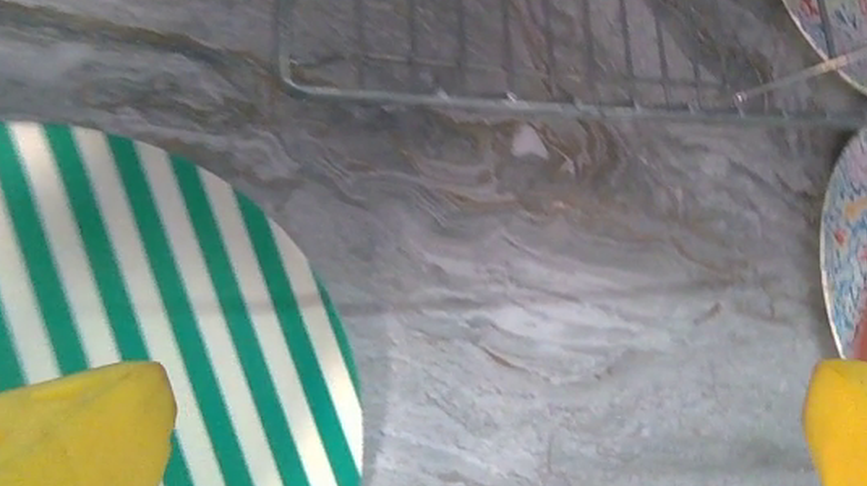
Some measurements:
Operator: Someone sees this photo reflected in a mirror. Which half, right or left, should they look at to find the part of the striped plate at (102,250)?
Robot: Right.
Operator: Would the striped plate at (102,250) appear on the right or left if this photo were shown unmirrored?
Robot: Left.
